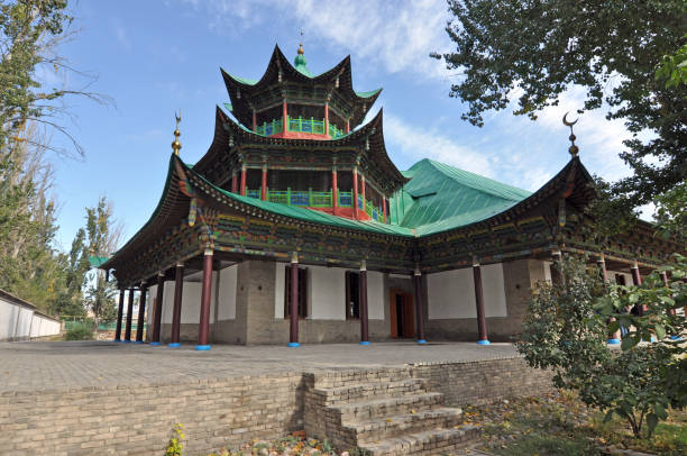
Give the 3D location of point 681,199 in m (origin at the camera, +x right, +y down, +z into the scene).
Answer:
(2.55, -0.22, 2.98)

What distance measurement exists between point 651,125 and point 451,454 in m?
8.70

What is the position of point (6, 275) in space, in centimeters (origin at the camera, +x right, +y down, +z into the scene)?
(-2138, 302, 2506)

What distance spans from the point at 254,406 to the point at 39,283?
37609mm

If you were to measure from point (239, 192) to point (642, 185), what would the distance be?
1371 centimetres

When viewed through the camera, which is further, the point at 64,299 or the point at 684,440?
the point at 64,299

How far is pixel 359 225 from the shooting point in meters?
14.5

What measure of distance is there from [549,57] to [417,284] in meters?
9.19

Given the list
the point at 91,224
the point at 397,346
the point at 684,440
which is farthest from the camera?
the point at 91,224

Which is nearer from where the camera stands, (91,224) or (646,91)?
(646,91)

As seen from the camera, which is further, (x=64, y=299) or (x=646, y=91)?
(x=64, y=299)

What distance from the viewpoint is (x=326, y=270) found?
47.6ft

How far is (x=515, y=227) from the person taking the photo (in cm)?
1292

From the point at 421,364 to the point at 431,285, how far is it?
1064 cm

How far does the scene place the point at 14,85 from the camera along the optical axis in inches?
322

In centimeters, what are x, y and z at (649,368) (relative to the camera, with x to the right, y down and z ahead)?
(396, 183, 512)

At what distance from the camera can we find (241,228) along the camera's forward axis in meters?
11.8

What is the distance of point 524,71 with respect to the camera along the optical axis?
29.6 ft

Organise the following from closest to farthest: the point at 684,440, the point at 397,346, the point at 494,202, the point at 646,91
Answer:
1. the point at 684,440
2. the point at 646,91
3. the point at 397,346
4. the point at 494,202

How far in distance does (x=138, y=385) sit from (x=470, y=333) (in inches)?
512

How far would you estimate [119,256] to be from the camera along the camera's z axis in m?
17.6

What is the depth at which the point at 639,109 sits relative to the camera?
9352 mm

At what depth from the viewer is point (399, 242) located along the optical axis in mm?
14977
